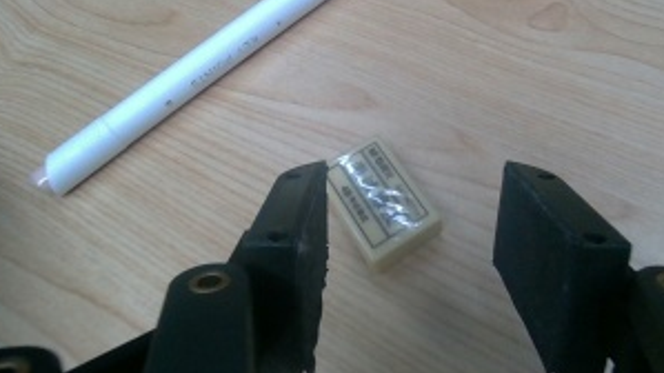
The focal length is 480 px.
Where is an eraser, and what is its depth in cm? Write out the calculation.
Position in the image: (385, 203)
Endpoints: (349, 152), (410, 250)
Span in pixels = √((410 - 349)² + (250 - 152)²) = 115 px
Actual span ≈ 3.3 cm
Distance = focal length · actual span / span in pixels = 480 · 3.3 / 115 = 13.8 cm
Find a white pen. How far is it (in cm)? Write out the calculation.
Position in the image: (212, 58)
Endpoints: (197, 47), (219, 76)
Span in pixels = √((219 - 197)² + (76 - 47)²) = 36 px
Actual span ≈ 1.2 cm
Distance = focal length · actual span / span in pixels = 480 · 1.2 / 36 = 16.0 cm
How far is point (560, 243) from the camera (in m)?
0.07
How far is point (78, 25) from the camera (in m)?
0.20
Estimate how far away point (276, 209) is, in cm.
8.4
